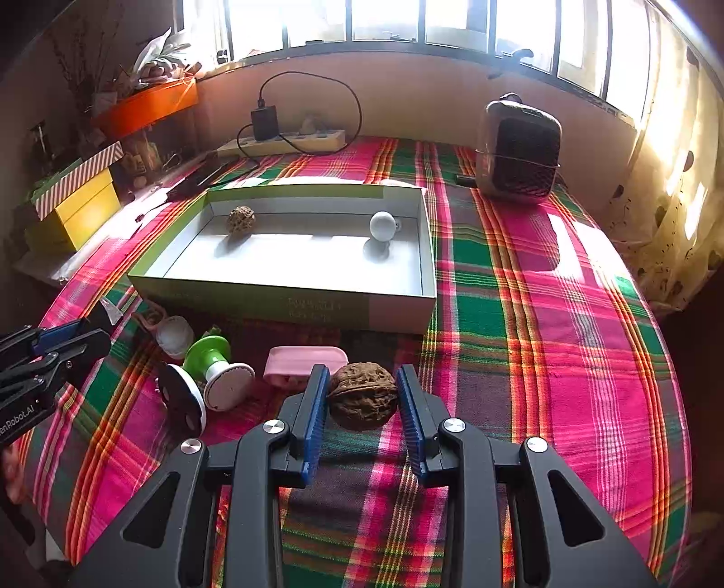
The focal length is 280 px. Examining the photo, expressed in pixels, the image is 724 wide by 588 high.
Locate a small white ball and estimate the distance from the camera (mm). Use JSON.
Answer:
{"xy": [383, 226], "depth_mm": 232}

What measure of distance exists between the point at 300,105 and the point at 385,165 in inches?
11.22

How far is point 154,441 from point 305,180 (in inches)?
13.21

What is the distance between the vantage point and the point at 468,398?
14.8 centimetres

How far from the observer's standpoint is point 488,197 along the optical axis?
319mm

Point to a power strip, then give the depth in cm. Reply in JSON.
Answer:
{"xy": [290, 143], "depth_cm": 42.5}

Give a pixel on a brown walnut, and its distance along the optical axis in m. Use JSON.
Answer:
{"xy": [363, 396], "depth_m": 0.102}

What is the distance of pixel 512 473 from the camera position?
0.202 ft

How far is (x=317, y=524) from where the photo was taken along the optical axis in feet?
0.34

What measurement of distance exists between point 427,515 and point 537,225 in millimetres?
324

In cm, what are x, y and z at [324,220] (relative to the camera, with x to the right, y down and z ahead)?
(-3.5, -8.3, 26.8)

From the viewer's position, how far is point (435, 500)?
0.11m

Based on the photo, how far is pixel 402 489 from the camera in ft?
0.38

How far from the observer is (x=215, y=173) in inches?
14.81

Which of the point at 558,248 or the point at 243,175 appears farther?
the point at 243,175

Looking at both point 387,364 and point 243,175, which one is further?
point 243,175

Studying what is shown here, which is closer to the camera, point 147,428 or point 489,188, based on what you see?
point 147,428

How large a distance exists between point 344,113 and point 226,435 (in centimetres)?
58.5

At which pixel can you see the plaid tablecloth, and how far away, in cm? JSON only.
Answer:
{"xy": [543, 362], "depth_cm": 15.9}

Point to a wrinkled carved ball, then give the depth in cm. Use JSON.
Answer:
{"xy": [241, 220], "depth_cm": 24.3}

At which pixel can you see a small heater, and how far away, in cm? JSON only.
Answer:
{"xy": [521, 149], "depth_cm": 25.5}

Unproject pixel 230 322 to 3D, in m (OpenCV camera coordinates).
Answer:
(-0.094, 0.014, 0.186)

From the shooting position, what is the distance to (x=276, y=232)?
25.9 cm
